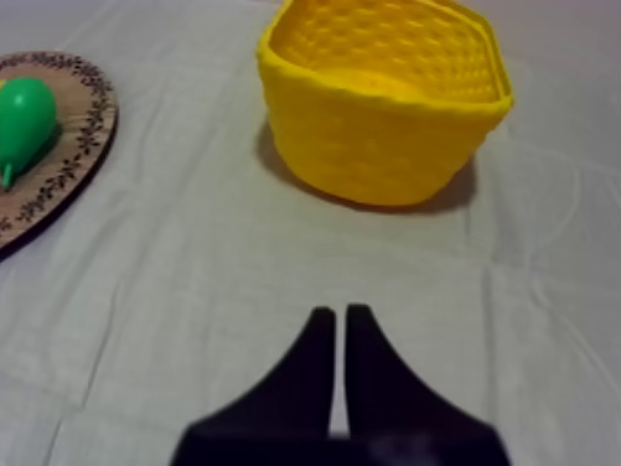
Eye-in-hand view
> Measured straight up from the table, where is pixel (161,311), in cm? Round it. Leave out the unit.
0
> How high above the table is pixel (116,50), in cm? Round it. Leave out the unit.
0
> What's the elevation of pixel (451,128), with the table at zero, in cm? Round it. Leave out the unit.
9
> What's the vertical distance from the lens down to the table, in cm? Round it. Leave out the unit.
26
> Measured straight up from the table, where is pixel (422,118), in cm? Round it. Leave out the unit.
10
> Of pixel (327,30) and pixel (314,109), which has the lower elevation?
pixel (327,30)
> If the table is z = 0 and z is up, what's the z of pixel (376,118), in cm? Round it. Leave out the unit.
9
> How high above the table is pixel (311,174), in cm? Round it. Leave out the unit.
2
